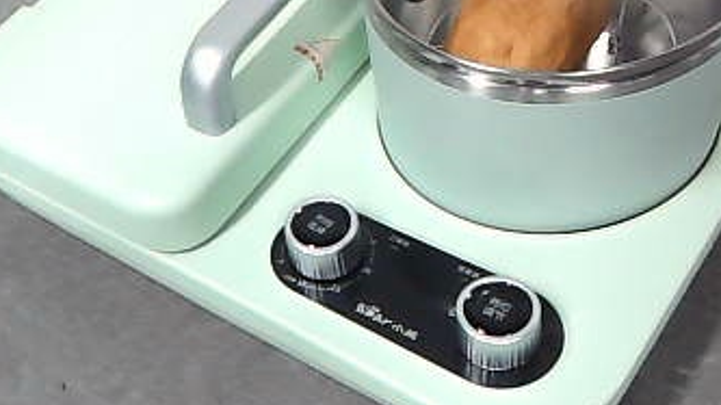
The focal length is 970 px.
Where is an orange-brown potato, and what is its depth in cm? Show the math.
Pixel: (538, 5)
Opposite edges: (464, 0), (611, 8)
Size in pixels = √((611 − 464)² + (8 − 0)²) = 147 px
Actual size ≈ 6.1 cm
Depth = focal length × actual size / size in pixels = 970 × 6.1 / 147 = 40.3 cm
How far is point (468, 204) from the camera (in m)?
0.424
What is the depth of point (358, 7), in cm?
48.0
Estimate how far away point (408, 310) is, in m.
0.410
